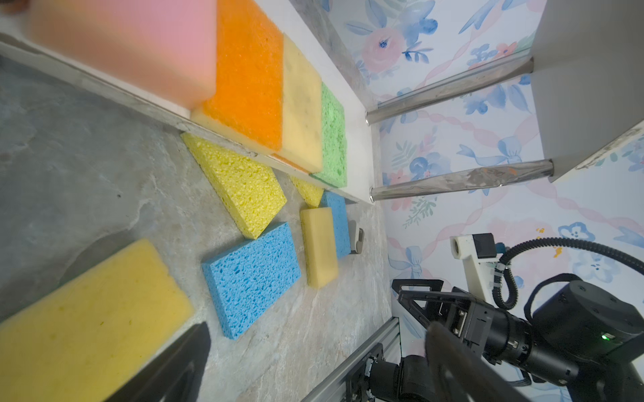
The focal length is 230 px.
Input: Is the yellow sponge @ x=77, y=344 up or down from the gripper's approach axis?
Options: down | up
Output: down
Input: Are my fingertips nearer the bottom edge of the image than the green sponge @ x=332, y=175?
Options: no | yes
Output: yes
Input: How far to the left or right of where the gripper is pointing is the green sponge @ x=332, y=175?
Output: 1.8 centimetres right.
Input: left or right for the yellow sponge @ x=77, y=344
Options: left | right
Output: left
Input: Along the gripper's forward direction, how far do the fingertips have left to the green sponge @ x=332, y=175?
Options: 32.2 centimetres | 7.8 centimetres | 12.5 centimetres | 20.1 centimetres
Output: 20.1 centimetres
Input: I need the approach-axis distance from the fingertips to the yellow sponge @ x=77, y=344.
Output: 1.8 centimetres.
